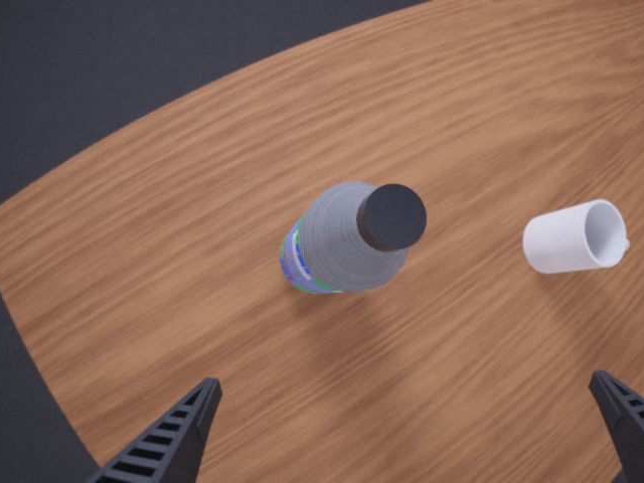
Compute the left/right, up/down and forward/back components of the move to the spot at x=195, y=99, in the hand frame. (in cm)
17.5 cm to the left, then 4.9 cm up, then 31.2 cm forward.
Lateral shift needed to align the end effector with the mug in cm?
17.8 cm to the right.
How far must the jaws travel forward to reach the level of the bottle in cm?
12.1 cm.
what's the in-plane offset to the spot at x=334, y=392 from the tool tip's line
(in cm)
4.4 cm to the left, then 20.0 cm down.
Can you see if the bottle is left of the fingertips?
Yes.
Tell me the horizontal and vertical moves to align the end effector with the spot at x=45, y=375. (in cm)
29.8 cm to the left, then 15.2 cm down.
The mug: how far in front of the fingers, along the direction the hand points in cm?
27.6 cm.
